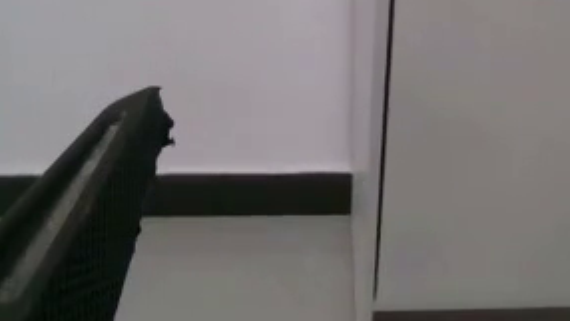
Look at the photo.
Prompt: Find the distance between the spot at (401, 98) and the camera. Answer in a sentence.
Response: The spot at (401, 98) sits 474 mm from the camera.

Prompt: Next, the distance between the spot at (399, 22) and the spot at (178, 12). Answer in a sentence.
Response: A string stretched from the spot at (399, 22) to the spot at (178, 12) would measure 374 mm.

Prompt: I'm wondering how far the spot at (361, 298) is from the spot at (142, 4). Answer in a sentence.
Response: From the spot at (142, 4) to the spot at (361, 298) it is 400 mm.

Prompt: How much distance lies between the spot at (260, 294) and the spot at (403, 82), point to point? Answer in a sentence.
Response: The real-world distance between the spot at (260, 294) and the spot at (403, 82) is approximately 430 mm.

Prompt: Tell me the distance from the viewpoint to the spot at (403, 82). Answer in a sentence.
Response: Seen from the camera, the spot at (403, 82) lies at a depth of 465 mm.

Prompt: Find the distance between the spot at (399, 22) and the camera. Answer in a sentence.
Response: The spot at (399, 22) sits 435 mm from the camera.

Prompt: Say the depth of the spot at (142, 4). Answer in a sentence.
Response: The camera depth at the spot at (142, 4) is 742 mm.

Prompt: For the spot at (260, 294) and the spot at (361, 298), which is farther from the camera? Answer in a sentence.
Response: For the spot at (260, 294) versus the spot at (361, 298), the deeper object is the spot at (260, 294).

